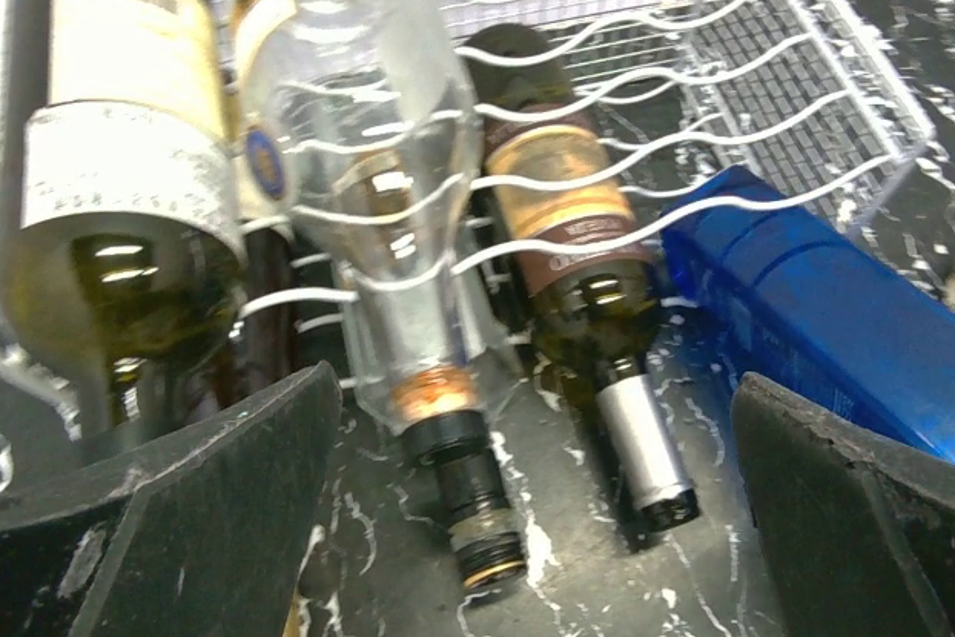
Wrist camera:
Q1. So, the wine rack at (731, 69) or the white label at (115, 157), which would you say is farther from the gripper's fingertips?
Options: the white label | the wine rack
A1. the wine rack

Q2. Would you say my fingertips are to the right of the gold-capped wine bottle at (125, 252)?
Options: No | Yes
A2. Yes

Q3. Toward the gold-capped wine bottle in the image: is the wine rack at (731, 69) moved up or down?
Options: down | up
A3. down

